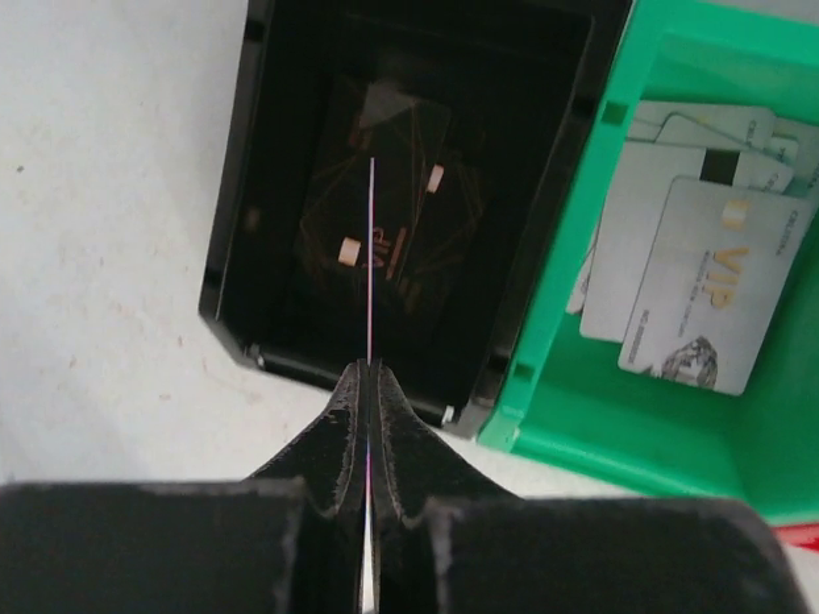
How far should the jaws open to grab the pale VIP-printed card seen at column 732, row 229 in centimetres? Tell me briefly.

Just about 5.4 centimeters.

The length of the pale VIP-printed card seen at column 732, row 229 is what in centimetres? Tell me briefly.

Roughly 8.5 centimeters at its longest.

